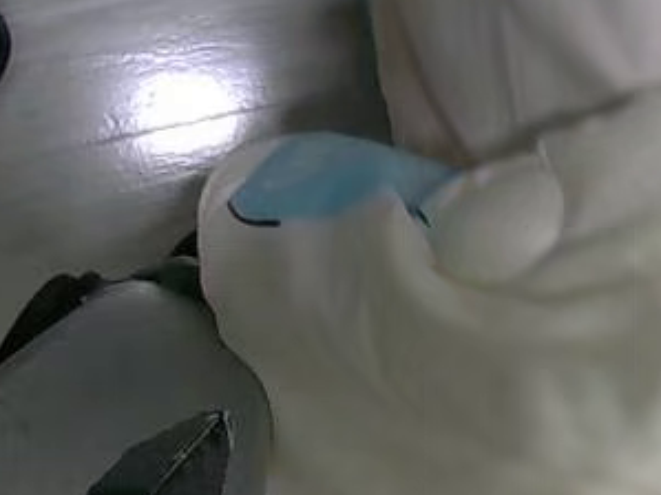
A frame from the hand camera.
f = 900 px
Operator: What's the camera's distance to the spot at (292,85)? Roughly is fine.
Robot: 63 centimeters
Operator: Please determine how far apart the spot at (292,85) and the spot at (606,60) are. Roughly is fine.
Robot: 44 centimeters
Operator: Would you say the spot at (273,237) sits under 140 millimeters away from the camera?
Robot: No
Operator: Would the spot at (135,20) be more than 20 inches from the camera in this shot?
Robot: Yes
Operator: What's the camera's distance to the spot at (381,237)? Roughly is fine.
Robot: 21 centimeters
